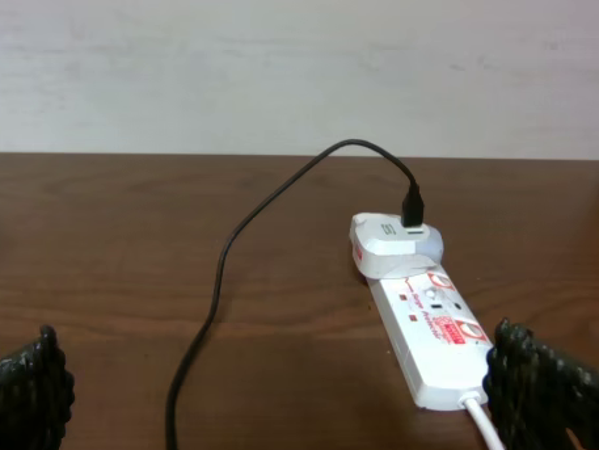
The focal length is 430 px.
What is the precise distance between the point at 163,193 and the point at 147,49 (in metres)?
0.190

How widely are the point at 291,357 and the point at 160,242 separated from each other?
0.629 feet

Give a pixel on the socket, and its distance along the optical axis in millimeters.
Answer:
(431, 328), 313 millimeters

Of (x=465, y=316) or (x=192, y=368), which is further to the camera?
(x=465, y=316)

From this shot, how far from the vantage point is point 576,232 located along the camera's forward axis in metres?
0.496

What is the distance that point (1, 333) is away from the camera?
1.008 feet

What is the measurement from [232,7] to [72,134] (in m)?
0.280

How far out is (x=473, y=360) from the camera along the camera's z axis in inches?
11.45

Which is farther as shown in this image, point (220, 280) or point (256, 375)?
point (220, 280)

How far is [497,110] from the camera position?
2.063 feet

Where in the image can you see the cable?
(223,259)

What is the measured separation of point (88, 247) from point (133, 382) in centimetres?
17.8

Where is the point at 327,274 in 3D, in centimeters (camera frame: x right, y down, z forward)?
(2.5, 4.6, 39.6)

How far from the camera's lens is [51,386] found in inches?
3.36

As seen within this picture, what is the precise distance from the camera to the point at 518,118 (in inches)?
25.15

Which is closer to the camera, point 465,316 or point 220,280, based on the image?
point 465,316

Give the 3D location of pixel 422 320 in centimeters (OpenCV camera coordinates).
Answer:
(9.0, 7.0, 31.9)

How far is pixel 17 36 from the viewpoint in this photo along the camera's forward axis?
0.499m

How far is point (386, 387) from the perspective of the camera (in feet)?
0.972
